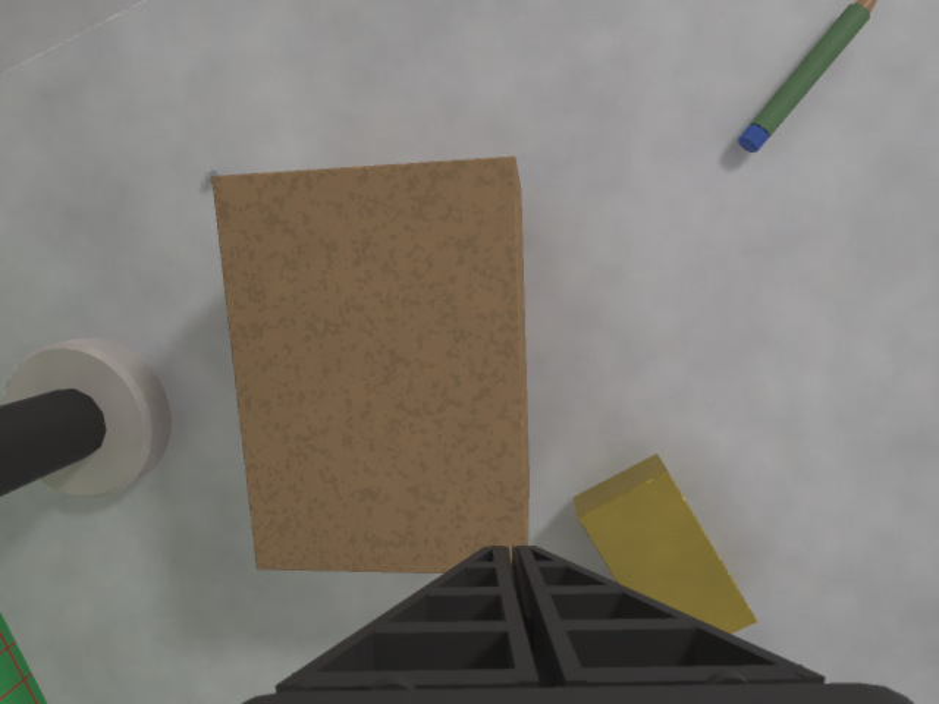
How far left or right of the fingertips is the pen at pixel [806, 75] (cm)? 14.4 centimeters to the right
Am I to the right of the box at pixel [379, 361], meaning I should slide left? yes
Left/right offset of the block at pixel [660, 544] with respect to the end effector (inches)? 3.5 inches to the right
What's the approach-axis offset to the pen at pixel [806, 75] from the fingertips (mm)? approx. 151 millimeters
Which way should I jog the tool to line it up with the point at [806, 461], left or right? right
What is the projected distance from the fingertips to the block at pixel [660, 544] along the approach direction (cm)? approx. 15.3 centimeters
